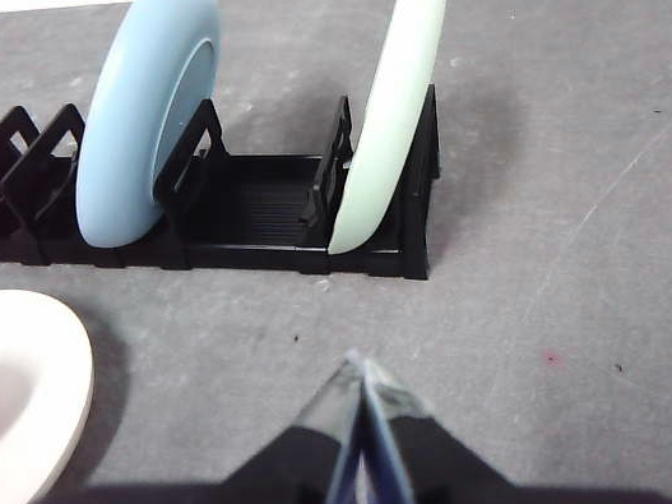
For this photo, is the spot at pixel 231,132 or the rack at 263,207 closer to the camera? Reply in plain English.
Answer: Between the spot at pixel 231,132 and the rack at 263,207, the one that comes first in depth is the rack at 263,207.
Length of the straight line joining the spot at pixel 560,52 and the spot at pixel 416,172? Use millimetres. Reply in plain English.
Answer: The vector from the spot at pixel 560,52 to the spot at pixel 416,172 has a length of 294 mm.
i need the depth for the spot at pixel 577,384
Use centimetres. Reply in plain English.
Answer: The spot at pixel 577,384 lies at roughly 32.0 cm from the camera.
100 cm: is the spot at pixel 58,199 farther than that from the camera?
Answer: No.
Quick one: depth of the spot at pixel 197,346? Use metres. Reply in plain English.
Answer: The distance between the lens and the spot at pixel 197,346 is 0.388 m.
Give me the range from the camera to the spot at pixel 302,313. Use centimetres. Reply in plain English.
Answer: The distance between the lens and the spot at pixel 302,313 is 39.1 cm.
